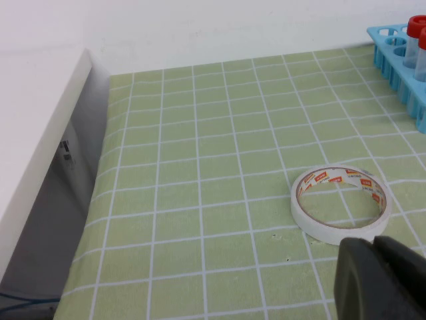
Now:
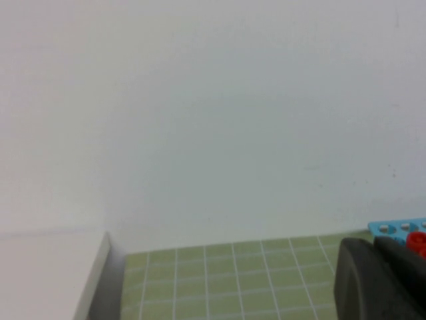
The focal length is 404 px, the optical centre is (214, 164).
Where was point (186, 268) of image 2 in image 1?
[173, 85]
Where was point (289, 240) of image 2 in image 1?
[282, 57]
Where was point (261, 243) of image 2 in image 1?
[252, 60]
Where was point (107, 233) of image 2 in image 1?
[87, 51]
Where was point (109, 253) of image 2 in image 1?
[92, 75]
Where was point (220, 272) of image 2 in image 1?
[209, 86]
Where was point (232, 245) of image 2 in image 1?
[222, 64]
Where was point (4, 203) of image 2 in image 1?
out of view
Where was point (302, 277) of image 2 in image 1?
[294, 85]
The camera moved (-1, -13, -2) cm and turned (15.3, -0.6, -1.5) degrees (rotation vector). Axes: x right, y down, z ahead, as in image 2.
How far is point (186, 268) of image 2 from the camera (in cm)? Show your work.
Same point in image 1: (173, 85)
Lens distortion: small
With the camera's turn undone = (173, 85) rotated by (-15.3, 0.6, 1.5) degrees = (179, 193)
Shift in y = 193 - 268 = -75 px
Pixels from centre = 193 - 164 = 29 px
Depth = (focal length × move down - pixels from centre × move ahead) / shift = (404 × (-13) - 29 × (-2)) / (-75) = (-5252 - (-58)) / (-75) = -5194 / (-75) = 69.3 cm
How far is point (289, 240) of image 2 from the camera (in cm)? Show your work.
Same point in image 1: (282, 57)
Lens distortion: small
With the camera's turn undone = (282, 57) rotated by (-15.3, 0.6, 1.5) degrees = (285, 169)
Shift in y = 169 - 240 = -71 px
Pixels from centre = 169 - 164 = 5 px
Depth = (focal length × move down - pixels from centre × move ahead) / shift = (404 × (-13) - 5 × (-2)) / (-71) = (-5252 - (-10)) / (-71) = -5242 / (-71) = 73.8 cm
